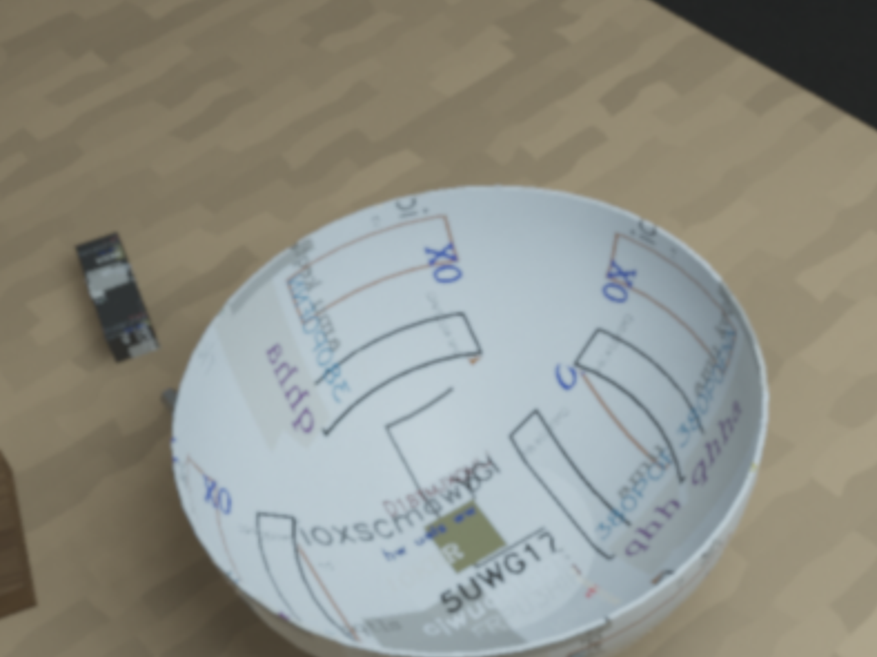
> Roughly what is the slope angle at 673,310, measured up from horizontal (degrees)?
71
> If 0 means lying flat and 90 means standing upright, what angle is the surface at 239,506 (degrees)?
61
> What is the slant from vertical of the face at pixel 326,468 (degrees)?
47
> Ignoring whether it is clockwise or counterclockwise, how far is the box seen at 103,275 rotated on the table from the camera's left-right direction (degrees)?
68
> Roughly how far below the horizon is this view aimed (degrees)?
48
